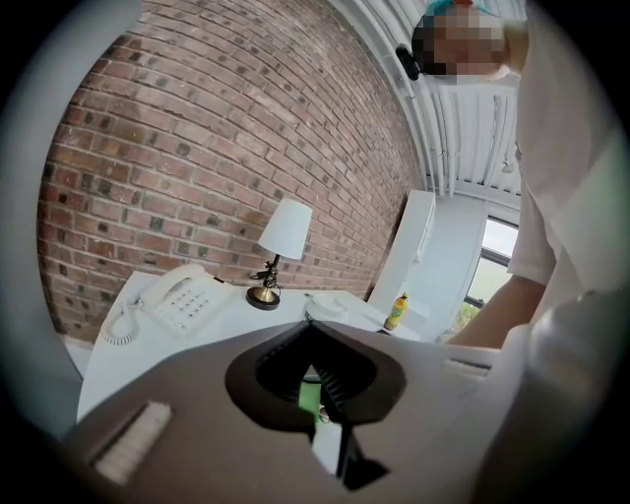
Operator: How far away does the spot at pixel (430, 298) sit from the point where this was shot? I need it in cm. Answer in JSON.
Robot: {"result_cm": 209.0}
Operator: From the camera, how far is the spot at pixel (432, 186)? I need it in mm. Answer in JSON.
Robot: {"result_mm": 2226}
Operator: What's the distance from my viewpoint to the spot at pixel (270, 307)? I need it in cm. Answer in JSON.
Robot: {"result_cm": 49.1}
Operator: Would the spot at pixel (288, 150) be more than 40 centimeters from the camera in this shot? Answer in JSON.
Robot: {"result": true}
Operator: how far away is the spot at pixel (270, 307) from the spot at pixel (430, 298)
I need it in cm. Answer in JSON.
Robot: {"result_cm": 277.0}
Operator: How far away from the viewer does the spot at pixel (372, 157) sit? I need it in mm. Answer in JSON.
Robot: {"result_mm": 895}
